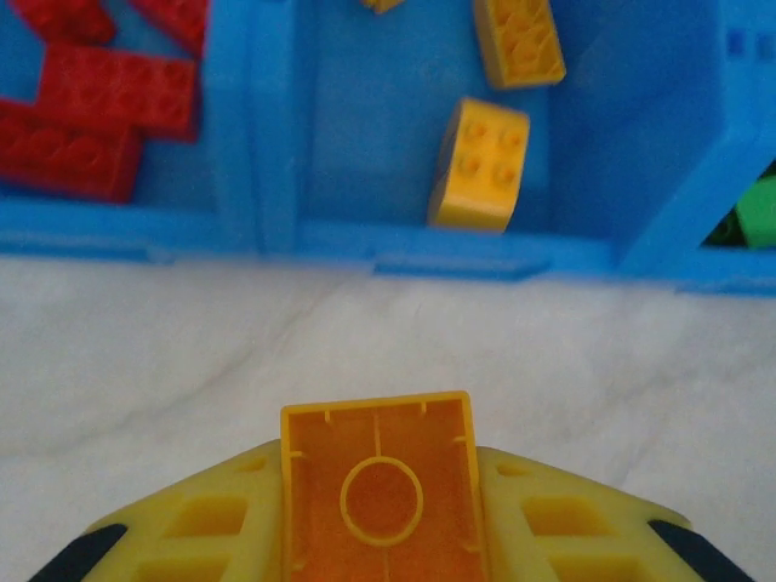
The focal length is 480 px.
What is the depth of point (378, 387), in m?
0.23
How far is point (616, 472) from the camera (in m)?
0.24
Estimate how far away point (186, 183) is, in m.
0.23
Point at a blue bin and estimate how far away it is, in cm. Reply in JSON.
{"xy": [330, 96], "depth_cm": 24.1}
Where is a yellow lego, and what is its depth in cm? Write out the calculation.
Pixel: (515, 29)
Endpoints: (482, 49), (555, 33)
Apparent span = sqrt((555 - 482)**2 + (49 - 33)**2) = 75 px
True span ~ 3.6 cm
Distance = focal length * true span / apparent span = 480 * 3.6 / 75 = 23.0 cm
